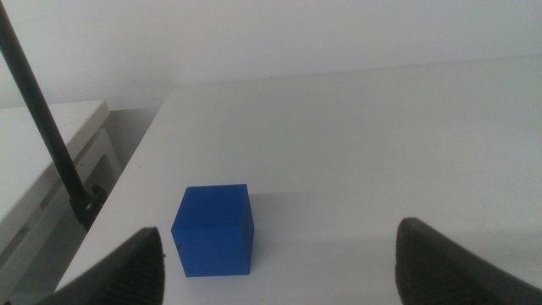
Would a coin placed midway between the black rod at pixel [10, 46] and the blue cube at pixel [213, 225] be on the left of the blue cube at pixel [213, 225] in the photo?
yes
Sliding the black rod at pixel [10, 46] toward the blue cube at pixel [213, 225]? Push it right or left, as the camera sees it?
right
